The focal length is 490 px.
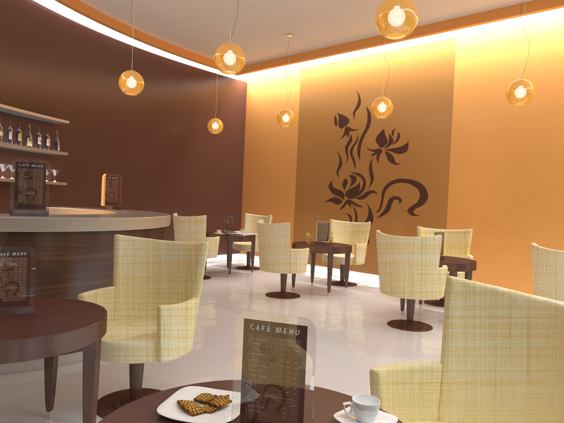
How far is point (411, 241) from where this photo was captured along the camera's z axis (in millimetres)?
4885

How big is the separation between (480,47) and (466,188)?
208 cm

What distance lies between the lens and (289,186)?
967cm

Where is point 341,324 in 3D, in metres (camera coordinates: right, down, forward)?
(0.64, 1.20, 5.22)

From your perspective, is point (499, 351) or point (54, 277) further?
point (54, 277)

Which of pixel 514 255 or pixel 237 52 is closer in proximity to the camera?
pixel 237 52

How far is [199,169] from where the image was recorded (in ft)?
31.7

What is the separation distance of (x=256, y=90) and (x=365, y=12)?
381cm

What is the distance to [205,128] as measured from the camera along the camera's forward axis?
384 inches

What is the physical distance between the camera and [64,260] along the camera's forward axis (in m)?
3.56

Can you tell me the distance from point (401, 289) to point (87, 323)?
135 inches

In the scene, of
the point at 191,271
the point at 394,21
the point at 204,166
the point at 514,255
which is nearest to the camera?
the point at 191,271

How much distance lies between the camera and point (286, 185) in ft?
31.9

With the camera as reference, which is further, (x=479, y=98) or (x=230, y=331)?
(x=479, y=98)

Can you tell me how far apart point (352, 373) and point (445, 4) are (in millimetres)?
5160

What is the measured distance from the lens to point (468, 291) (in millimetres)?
1931

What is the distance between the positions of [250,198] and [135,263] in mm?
7148

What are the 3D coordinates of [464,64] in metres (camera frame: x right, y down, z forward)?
(2.73, -2.21, 7.33)

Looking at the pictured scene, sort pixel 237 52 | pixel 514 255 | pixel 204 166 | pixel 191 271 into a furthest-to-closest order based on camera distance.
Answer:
1. pixel 204 166
2. pixel 514 255
3. pixel 237 52
4. pixel 191 271

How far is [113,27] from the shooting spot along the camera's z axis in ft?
24.9

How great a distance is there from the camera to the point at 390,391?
1.84m

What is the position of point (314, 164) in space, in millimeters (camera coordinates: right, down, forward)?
(610, -881, 9243)

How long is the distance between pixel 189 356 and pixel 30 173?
185 cm
